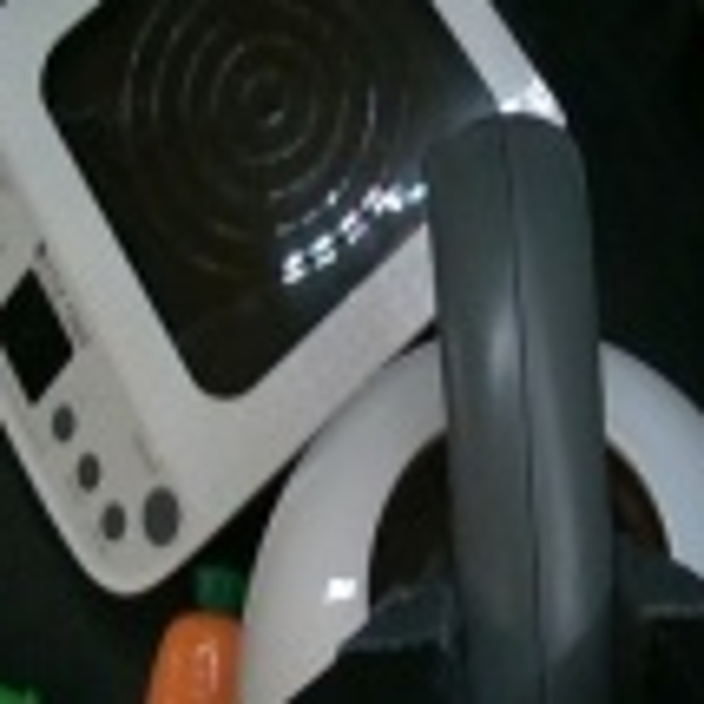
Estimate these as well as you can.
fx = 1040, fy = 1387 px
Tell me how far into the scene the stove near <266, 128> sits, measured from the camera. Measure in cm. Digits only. 33.3
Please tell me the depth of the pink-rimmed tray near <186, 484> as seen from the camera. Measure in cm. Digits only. not in this picture
